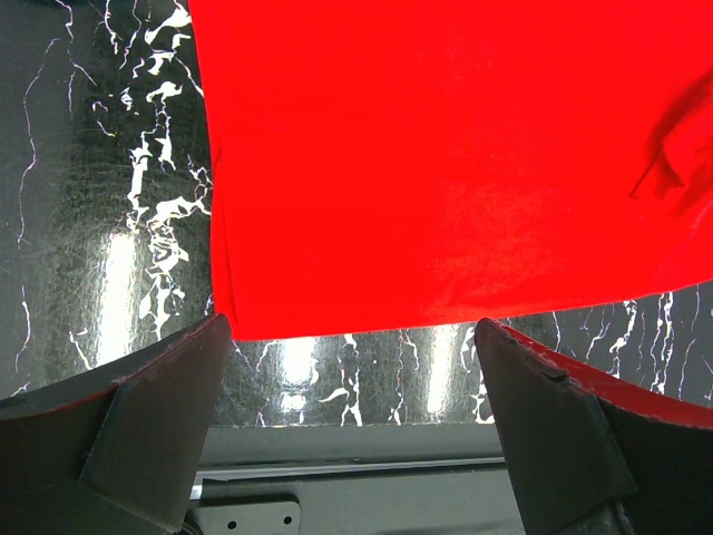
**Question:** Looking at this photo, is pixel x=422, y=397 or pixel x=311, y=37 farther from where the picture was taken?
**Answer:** Pixel x=422, y=397.

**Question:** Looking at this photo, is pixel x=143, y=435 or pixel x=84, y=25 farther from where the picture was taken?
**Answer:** Pixel x=84, y=25.

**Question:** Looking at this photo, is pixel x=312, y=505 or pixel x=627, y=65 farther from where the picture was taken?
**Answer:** Pixel x=627, y=65.

